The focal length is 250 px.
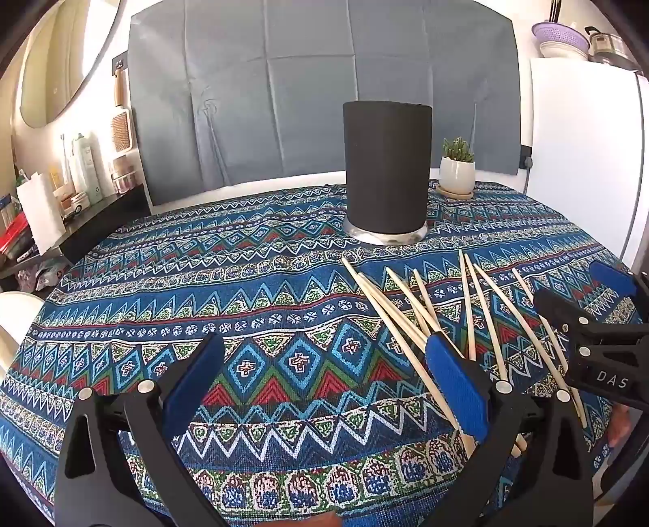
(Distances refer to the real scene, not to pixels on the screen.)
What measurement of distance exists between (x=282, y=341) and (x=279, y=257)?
4.57 inches

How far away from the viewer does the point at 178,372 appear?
0.072 meters

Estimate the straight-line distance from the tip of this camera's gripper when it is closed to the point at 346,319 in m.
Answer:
0.062

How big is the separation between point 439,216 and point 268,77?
48.1 centimetres

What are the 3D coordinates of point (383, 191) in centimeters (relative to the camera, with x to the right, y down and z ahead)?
(6.6, -8.0, 26.1)

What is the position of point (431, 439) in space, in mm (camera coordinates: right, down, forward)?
(59, 96, 103)

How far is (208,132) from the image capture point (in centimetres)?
49.9

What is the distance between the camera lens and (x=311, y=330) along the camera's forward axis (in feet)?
0.609

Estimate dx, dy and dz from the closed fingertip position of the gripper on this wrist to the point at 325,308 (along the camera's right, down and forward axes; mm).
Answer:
(2, 1, 71)

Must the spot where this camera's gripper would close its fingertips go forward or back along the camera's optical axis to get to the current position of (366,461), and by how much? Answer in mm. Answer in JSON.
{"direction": "back", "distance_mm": 32}

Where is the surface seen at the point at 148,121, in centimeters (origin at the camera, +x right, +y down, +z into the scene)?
(-44.9, -36.6, 44.4)

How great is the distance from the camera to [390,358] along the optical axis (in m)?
0.156

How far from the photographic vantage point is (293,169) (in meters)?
0.584

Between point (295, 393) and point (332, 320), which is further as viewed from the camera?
point (332, 320)

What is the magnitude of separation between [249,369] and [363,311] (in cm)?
9.8

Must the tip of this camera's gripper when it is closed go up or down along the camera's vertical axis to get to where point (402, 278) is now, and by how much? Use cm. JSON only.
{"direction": "up", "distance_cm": 2.1}

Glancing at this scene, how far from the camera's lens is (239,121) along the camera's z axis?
49.7 cm

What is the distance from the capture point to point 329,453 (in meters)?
0.104

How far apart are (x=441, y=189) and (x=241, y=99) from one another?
48.7cm

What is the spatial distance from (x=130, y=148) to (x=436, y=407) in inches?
30.22

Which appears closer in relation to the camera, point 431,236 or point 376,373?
point 376,373

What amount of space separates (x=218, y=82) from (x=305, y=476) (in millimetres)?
677

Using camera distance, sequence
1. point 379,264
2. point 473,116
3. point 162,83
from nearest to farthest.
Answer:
point 379,264
point 162,83
point 473,116

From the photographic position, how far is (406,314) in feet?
0.624

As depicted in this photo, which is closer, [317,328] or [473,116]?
[317,328]

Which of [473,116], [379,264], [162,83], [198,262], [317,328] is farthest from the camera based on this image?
[473,116]

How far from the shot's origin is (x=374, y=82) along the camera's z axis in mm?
480
